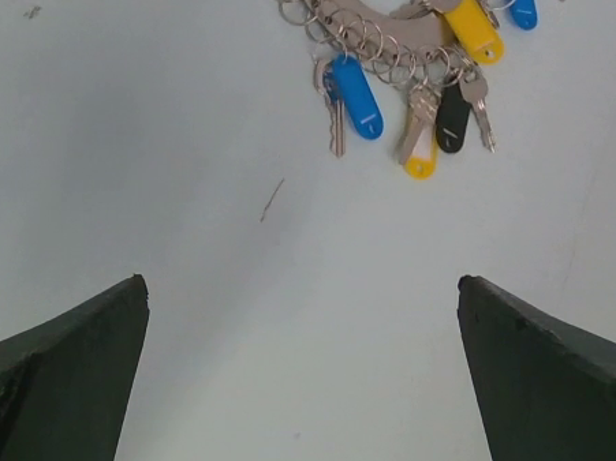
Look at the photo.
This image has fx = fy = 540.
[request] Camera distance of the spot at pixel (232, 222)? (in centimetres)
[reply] 26.5
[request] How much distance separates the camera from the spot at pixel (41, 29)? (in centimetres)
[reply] 23.2
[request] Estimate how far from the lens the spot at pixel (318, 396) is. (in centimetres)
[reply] 28.2
